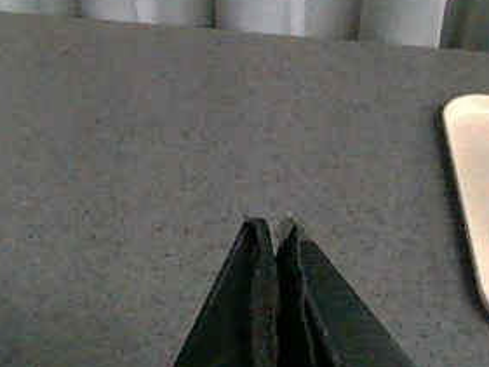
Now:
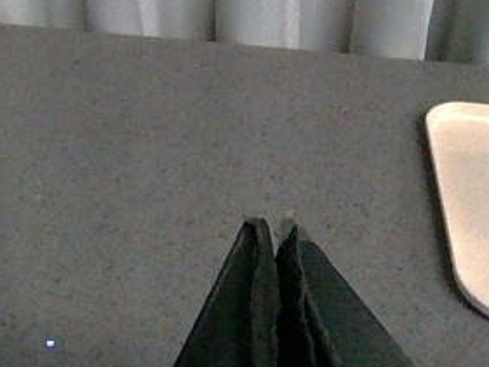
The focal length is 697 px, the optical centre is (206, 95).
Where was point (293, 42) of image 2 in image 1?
[298, 29]
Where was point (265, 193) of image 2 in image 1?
[270, 198]
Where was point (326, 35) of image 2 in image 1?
[333, 21]
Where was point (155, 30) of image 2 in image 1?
[151, 17]
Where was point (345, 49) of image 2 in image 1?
[354, 36]
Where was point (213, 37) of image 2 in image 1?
[213, 24]
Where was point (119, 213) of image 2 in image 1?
[111, 221]
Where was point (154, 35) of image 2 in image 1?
[150, 22]
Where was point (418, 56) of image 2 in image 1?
[432, 43]
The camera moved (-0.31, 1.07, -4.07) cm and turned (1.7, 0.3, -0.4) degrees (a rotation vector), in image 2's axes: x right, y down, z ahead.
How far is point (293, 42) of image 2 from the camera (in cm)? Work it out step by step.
Match in image 1: (298, 29)
Lens distortion: small
Corrected for the turn = (298, 29) rotated by (-1.7, -0.3, 0.4) degrees = (294, 50)
Shift in y = 50 − 42 = 8 px, too small to triangulate
Estimated depth ≈ 69.3 cm
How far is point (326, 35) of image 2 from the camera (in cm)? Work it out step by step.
Match in image 1: (333, 21)
Lens distortion: small
Corrected for the turn = (333, 21) rotated by (-1.7, -0.3, 0.4) degrees = (329, 43)
Shift in y = 43 − 35 = 8 px, too small to triangulate
Estimated depth ≈ 69.4 cm
